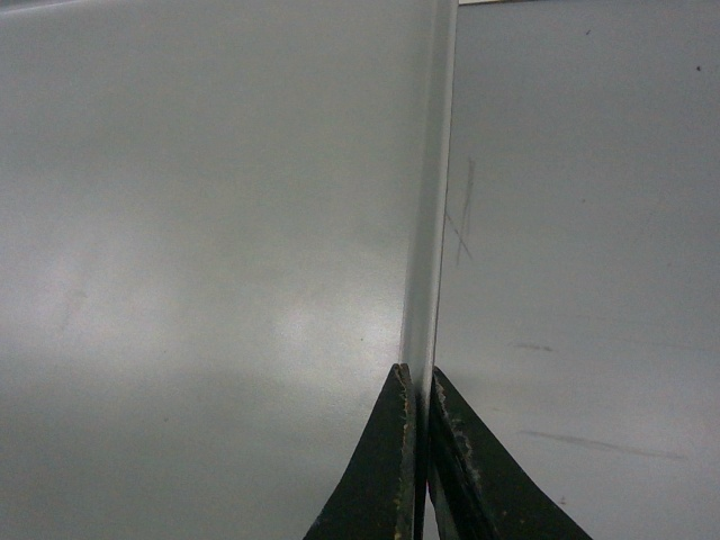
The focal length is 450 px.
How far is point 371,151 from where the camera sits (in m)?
0.129

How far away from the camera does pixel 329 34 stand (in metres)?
0.156

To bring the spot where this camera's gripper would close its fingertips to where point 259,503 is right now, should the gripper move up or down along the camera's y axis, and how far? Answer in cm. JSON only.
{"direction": "down", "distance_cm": 3.3}

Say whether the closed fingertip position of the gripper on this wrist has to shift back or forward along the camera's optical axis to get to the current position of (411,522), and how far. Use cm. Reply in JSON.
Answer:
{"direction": "back", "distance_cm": 4.1}

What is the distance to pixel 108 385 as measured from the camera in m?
0.125

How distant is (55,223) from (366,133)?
0.108m

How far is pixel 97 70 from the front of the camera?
17.6 cm

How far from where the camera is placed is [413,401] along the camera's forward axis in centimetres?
8.6

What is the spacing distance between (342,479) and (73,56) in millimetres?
203

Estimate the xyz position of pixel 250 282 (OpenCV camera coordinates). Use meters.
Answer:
(-0.033, 0.001, 0.126)

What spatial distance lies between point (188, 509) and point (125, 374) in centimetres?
4.0

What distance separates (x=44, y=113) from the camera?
175mm

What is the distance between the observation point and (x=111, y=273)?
136mm

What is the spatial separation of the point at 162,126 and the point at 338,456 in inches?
4.81

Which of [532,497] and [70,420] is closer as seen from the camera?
[532,497]

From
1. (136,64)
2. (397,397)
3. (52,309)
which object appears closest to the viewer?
(397,397)

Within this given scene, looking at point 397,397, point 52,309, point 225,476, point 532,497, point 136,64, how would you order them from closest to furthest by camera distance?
point 532,497 → point 397,397 → point 225,476 → point 52,309 → point 136,64

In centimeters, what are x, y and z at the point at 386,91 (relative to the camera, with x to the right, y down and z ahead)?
(0.6, -5.8, 14.0)

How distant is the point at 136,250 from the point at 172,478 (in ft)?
0.218

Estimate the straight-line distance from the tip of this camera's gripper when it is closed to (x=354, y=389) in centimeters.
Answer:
1.8

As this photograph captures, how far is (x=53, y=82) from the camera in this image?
18.1 centimetres

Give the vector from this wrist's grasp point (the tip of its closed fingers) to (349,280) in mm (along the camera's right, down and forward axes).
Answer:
(-14, -22, 18)

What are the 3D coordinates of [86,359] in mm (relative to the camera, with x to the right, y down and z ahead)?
(-82, 24, 131)

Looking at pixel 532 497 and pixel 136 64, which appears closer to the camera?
pixel 532 497

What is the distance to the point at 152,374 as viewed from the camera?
122 mm

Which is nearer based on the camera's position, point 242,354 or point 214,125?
point 242,354

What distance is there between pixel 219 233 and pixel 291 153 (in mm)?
32
